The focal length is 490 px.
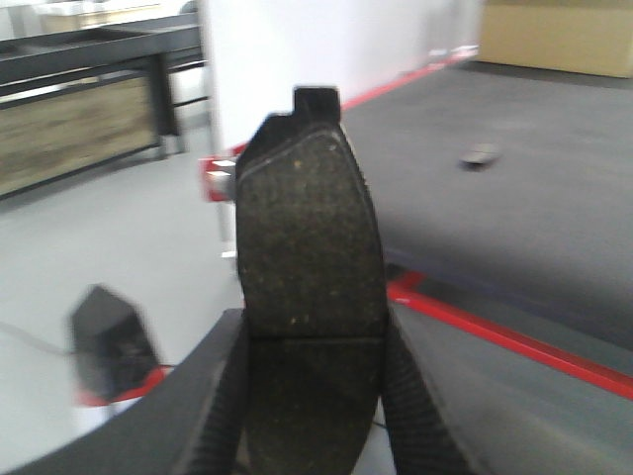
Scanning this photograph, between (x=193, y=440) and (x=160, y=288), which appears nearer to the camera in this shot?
(x=193, y=440)

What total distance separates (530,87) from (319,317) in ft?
4.527

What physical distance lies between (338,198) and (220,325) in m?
0.040

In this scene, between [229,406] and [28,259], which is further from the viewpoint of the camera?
[28,259]

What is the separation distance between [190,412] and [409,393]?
1.54 inches

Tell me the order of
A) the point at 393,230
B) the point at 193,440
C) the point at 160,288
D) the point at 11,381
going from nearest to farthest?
the point at 193,440, the point at 393,230, the point at 11,381, the point at 160,288

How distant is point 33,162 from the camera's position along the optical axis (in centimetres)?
268.1

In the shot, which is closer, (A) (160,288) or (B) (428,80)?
(B) (428,80)

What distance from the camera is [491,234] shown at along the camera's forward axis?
2.347 ft

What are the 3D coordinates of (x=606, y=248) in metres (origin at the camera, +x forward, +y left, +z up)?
(0.664, -0.393, -0.035)

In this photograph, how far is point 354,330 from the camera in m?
0.112

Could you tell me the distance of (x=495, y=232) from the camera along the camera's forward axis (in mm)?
719

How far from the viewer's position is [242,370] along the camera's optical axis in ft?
0.343

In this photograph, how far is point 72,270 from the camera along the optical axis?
7.156ft

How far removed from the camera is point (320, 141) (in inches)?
4.36

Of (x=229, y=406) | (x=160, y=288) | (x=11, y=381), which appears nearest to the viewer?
(x=229, y=406)

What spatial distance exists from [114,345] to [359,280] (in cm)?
81.3

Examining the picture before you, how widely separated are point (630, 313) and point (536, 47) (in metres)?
1.089

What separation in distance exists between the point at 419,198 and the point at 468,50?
3.447 ft

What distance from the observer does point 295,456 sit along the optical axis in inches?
4.76

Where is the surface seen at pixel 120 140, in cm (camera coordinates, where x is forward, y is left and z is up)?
(304.3, 121.2, 51.3)

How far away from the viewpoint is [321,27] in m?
1.311

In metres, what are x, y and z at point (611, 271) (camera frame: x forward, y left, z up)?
(0.626, -0.377, -0.062)
